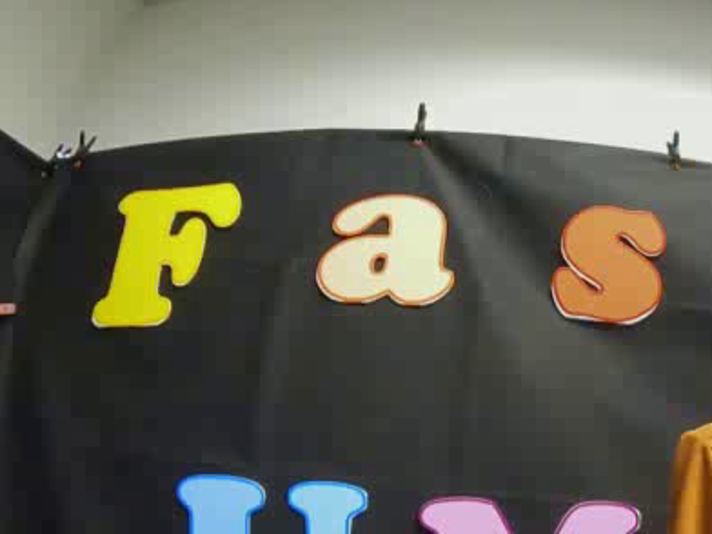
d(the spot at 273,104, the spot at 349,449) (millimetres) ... 857
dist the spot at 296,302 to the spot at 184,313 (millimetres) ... 211
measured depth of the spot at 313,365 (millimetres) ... 969
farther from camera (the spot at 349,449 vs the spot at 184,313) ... spot at 184,313
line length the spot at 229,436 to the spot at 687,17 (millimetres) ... 1574
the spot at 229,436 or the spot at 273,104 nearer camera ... spot at 229,436
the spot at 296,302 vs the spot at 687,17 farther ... spot at 687,17
